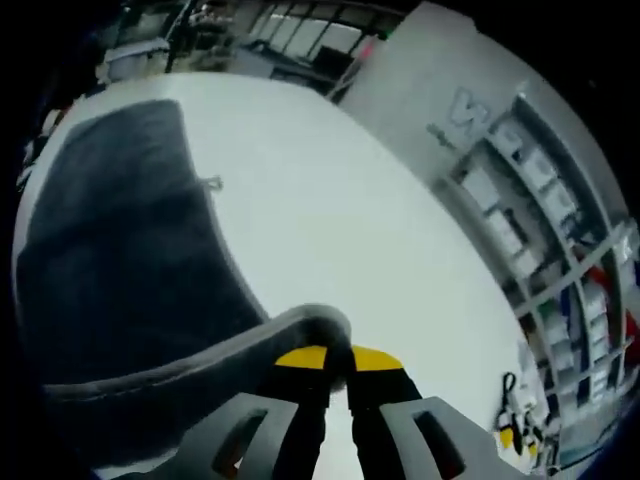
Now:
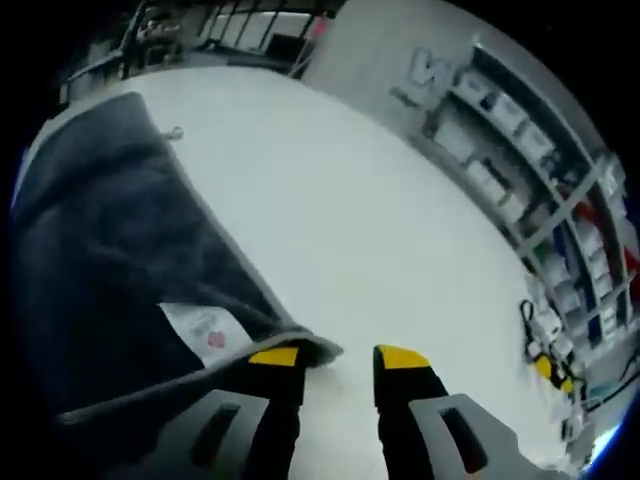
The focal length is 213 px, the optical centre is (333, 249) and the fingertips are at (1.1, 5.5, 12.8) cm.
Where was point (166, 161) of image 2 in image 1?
[202, 218]
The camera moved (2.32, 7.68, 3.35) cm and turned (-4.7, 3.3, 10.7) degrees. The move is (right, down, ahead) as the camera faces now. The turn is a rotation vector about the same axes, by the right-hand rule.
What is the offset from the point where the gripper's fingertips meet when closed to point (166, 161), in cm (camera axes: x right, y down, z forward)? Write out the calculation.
In image 1: (202, 218)
Lens distortion: too large to triangulate
Estimated depth ≈ 16.7 cm
Right of the camera ≈ -18.6 cm
Down from the camera ≈ -9.9 cm
Offset = (right, down, depth) - fingertips = (-18.6, -9.9, 16.7) - (1.1, 5.5, 12.8) = (-19.7, -15.4, 3.9) cm
Would closing now pinch that exact spot? no
